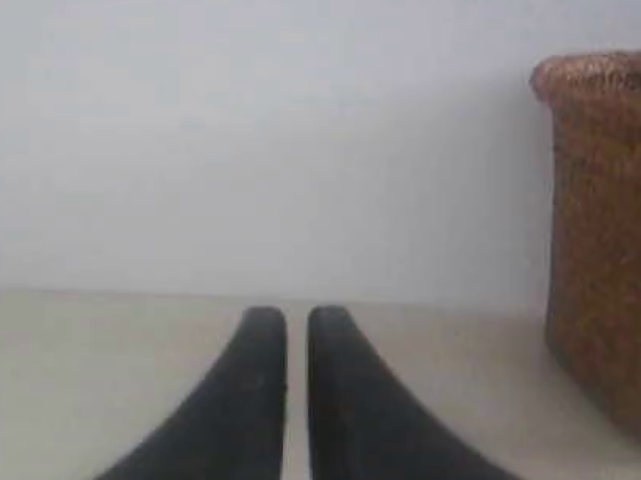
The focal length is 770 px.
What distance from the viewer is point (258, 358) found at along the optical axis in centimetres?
9.5

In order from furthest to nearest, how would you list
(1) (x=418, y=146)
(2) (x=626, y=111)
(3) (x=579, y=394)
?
(1) (x=418, y=146)
(3) (x=579, y=394)
(2) (x=626, y=111)

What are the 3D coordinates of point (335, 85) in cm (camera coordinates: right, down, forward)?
(1.3, -13.4, 65.6)

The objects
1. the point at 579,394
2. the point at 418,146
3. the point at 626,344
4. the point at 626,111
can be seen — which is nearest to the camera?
the point at 626,111

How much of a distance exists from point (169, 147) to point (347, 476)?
0.638 metres

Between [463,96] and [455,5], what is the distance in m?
0.077

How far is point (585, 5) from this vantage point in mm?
626

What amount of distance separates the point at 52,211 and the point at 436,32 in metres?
0.384

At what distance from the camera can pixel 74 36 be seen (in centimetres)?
64.6

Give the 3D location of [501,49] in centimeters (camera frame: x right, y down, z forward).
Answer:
(15.2, -16.0, 64.2)

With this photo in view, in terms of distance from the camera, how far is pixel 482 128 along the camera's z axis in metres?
0.668

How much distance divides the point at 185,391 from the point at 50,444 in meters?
0.102

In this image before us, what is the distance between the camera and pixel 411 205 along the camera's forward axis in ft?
2.289

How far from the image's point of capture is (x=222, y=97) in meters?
0.664

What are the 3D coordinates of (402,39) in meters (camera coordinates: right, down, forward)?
(0.069, -0.169, 0.640)

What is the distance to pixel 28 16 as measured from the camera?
25.19 inches

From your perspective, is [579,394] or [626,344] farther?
[579,394]

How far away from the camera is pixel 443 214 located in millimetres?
701

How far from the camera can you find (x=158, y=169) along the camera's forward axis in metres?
0.691

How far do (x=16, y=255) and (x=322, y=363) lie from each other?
0.696 meters

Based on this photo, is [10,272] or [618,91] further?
[10,272]

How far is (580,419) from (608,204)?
6.33 inches

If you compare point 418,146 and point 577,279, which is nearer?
point 577,279
